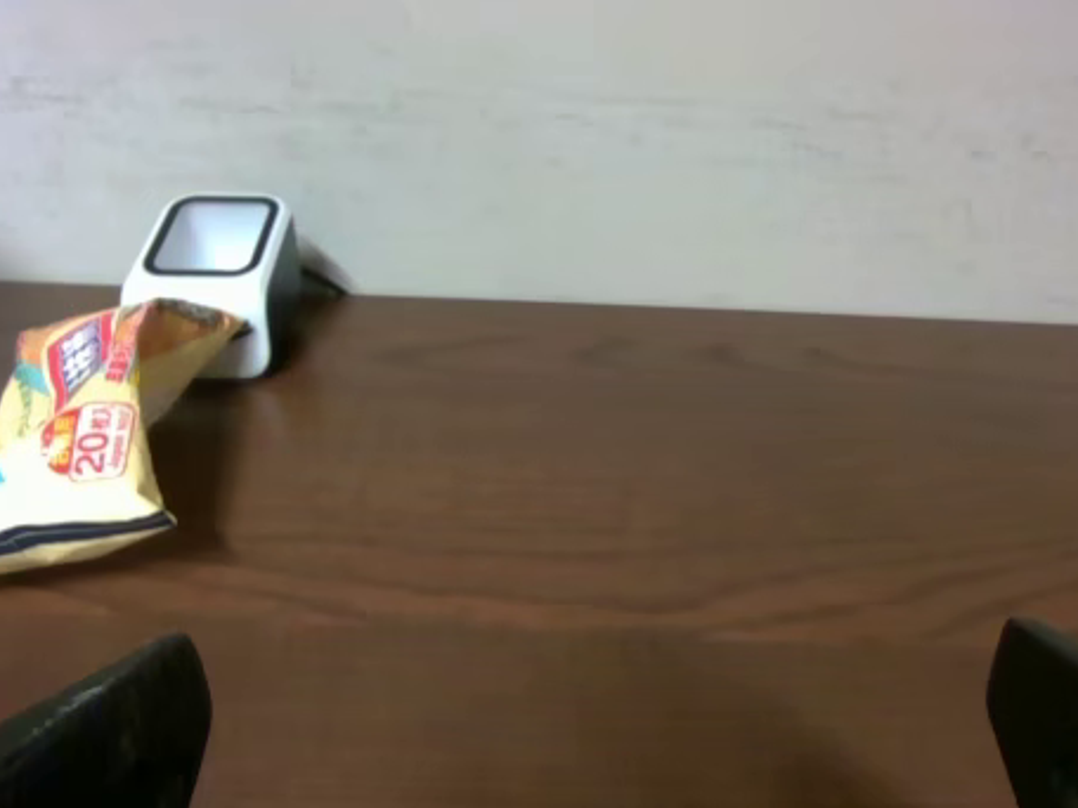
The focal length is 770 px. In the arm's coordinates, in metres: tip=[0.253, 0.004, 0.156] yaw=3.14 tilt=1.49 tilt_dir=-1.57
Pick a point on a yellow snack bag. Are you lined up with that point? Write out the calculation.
Yellow snack bag: pixel (50, 499)
Where the gripper would land, going straight down: below the picture
Gap right in the picture ≈ -0.211 m
Gap up in the picture ≈ 0.181 m
Picture right, in the arm's axes = (cos(yaw), sin(yaw)) = (cos(3.14), sin(3.14)) = (-1.000, 0.002)
Picture up, in the arm's axes = (-sin(yaw), cos(yaw)) = (-0.002, -1.000)
Move = gap right · picture right + gap up · picture up = -0.211 · (-1.000, 0.002) + 0.181 · (-0.002, -1.000) = (0.211, -0.181) m
New position = tip + move = (0.253, 0.004) + (0.211, -0.181) = (0.464, -0.177) m
Distance to move = √(0.211² + (-0.181)²) = 0.278 m
Lined up (within 0.02 m)? 0.278 ≥ 0.02, so no
